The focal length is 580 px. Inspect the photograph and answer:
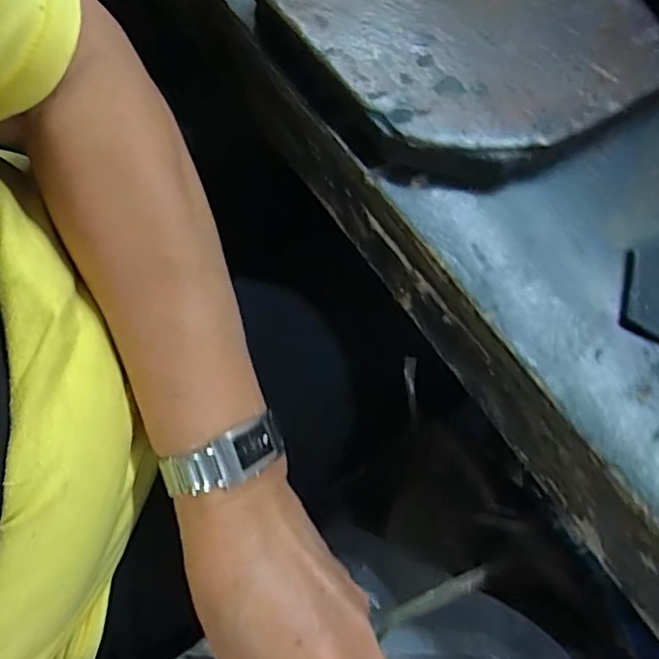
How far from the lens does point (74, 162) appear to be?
23.2cm

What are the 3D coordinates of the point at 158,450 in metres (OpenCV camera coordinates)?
(-0.078, 0.054, 0.264)

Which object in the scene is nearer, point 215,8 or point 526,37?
point 526,37

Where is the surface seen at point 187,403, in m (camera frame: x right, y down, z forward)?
(-0.062, 0.031, 0.253)

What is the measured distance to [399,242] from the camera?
0.30 metres

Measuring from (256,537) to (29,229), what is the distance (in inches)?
6.72

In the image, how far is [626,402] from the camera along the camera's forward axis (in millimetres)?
258

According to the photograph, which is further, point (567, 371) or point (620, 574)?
point (620, 574)

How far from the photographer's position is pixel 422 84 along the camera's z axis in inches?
11.38

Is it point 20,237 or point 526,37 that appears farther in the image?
point 526,37

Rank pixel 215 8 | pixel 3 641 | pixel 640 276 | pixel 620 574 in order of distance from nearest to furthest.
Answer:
1. pixel 3 641
2. pixel 640 276
3. pixel 620 574
4. pixel 215 8

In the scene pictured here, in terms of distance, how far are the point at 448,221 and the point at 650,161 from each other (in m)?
0.10

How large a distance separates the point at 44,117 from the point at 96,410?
0.13 metres

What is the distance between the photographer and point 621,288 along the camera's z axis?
0.893ft

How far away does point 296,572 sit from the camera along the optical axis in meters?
0.26

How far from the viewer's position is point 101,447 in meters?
0.25

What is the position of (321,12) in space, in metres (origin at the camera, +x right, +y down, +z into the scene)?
(-0.004, -0.178, 0.305)

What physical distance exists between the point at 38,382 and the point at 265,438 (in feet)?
0.33

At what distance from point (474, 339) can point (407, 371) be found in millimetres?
80

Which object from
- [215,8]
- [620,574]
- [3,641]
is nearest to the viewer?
[3,641]

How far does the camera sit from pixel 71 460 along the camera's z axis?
0.24m

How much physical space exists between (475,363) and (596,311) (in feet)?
0.21

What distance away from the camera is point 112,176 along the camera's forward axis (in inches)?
9.39
